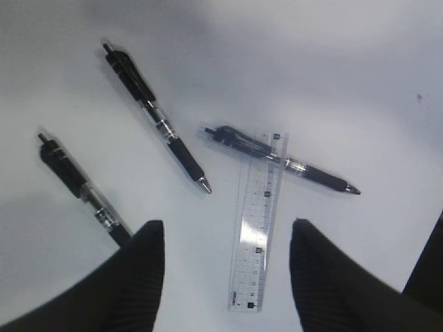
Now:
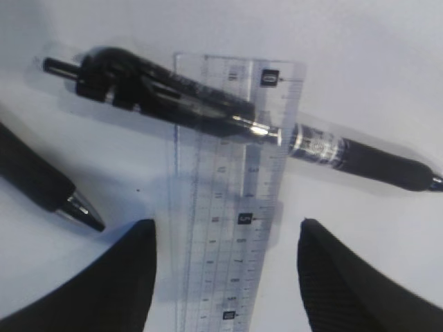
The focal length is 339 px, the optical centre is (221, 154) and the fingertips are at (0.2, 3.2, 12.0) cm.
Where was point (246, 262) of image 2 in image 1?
[267, 218]
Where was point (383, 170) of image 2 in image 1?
[323, 179]
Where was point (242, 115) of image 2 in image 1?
[266, 149]
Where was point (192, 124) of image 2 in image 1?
[248, 152]
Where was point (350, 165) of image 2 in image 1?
[308, 175]
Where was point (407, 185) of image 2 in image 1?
[335, 188]
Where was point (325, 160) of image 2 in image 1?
[298, 171]
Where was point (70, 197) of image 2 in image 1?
[201, 177]
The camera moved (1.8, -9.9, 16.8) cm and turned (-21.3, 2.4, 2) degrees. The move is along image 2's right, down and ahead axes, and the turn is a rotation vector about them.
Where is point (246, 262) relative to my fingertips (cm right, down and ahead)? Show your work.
In image 1: (267, 218)
Lens distortion: small
With the camera's turn undone = (267, 218) rotated by (21.3, -2.4, -2) degrees = (252, 89)
Parallax in y = 89 - 262 = -173 px
Pixels from centre = 89 - 154 = -65 px
Depth = (focal length * move down - pixels from centre * move ahead) / parallax = (339 * (-9.9) - (-65) * 16.8) / (-173) = (-3356.1 - (-1092)) / (-173) = -2264.1 / (-173) = 13.1 cm
Right of the camera = (x - centre x) * depth / focal length = (246 - 221) * 13.1 / 339 = 1.0 cm
Down from the camera = (y - centre y) * depth / focal length = (262 - 154) * 13.1 / 339 = 4.2 cm
From the fingertips = (right, down, depth) - fingertips = (1.0, 4.2, 13.1) - (0.2, 3.2, 12.0) = (0.8, 1.0, 1.1) cm
Is that point where the fingertips would close? maybe
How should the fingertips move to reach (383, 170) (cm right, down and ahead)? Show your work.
In image 1: (323, 179)
Lens distortion: small
With the camera's turn undone = (323, 179) rotated by (21.3, -2.4, -2) degrees = (310, 47)
Parallax in y = 47 - 170 = -123 px
Pixels from centre = 47 - 154 = -107 px
Depth = (focal length * move down - pixels from centre * move ahead) / parallax = (339 * (-9.9) - (-107) * 16.8) / (-123) = (-3356.1 - (-1797.6)) / (-123) = -1558.5 / (-123) = 12.7 cm
Right of the camera = (x - centre x) * depth / focal length = (383 - 221) * 12.7 / 339 = 6.1 cm
Down from the camera = (y - centre y) * depth / focal length = (170 - 154) * 12.7 / 339 = 0.6 cm
From the fingertips = (right, down, depth) - fingertips = (6.1, 0.6, 12.7) - (0.2, 3.2, 12.0) = (5.9, -2.6, 0.7) cm
Is that point where the fingertips would close? no
